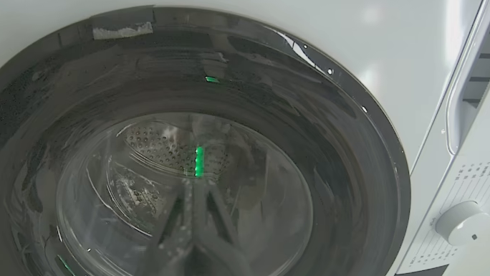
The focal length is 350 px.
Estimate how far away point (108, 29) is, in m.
0.284
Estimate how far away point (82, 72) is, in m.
0.297
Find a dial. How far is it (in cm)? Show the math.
Pixel: (460, 221)
Opposite edges: (446, 239), (479, 205)
Apparent span = sqrt((479 - 446)^2 + (239 - 205)^2) = 47 px
Actual span: about 6.0 cm
Depth = focal length * actual span / apparent span = 350 * 6.0 / 47 = 44.7 cm
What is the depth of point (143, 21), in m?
0.282
